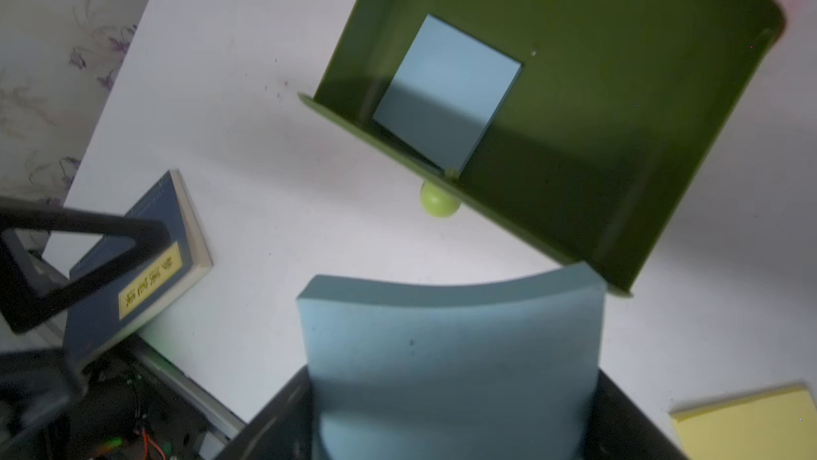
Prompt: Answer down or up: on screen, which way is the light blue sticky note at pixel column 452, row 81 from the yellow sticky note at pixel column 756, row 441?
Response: Up.

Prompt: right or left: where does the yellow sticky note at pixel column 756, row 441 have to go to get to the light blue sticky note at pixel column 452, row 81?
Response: Left.

